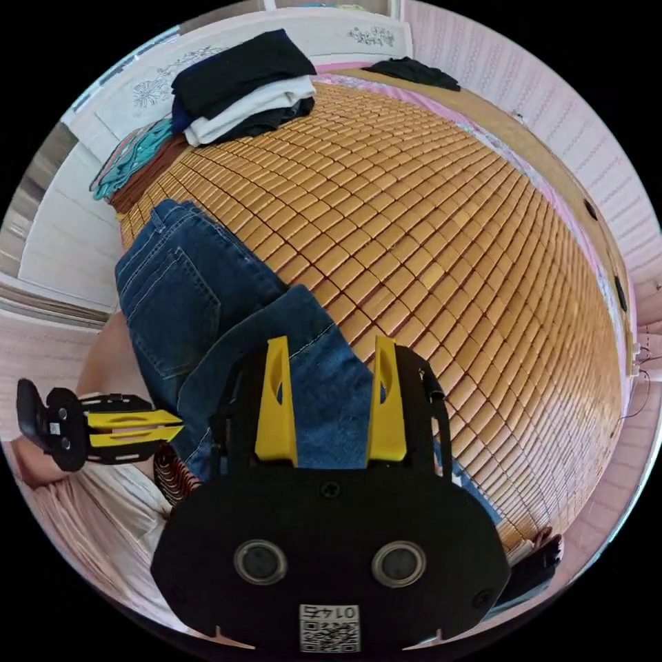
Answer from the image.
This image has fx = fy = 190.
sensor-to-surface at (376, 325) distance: 205 millimeters
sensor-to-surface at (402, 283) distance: 211 millimeters
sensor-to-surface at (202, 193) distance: 249 millimeters
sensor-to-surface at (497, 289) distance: 206 millimeters
